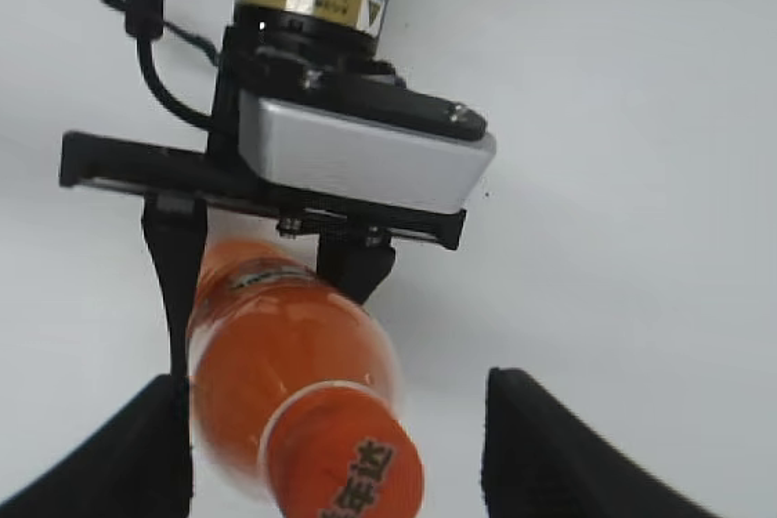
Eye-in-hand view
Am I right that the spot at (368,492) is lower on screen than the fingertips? Yes.
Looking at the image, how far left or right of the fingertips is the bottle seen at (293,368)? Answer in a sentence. The TCP must translate sideways to align with the bottle seen at (293,368), by 1.1 cm to the left.
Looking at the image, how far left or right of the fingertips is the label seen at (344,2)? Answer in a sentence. The TCP must translate sideways to align with the label seen at (344,2), by 0.4 cm to the right.
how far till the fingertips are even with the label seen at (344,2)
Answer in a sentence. Looking down the gripper's axis, the fingertips are behind the label seen at (344,2) by 15.2 cm.
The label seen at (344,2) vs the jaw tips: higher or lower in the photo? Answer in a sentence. In the photo, the label seen at (344,2) appears higher than the jaw tips.
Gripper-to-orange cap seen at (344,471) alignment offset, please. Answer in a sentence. To point right at the orange cap seen at (344,471), I need to shift 0.0 cm to the right and 1.5 cm down.
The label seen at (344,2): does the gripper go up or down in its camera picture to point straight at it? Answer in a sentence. Pointing the TCP at the label seen at (344,2) means moving it in the image up.
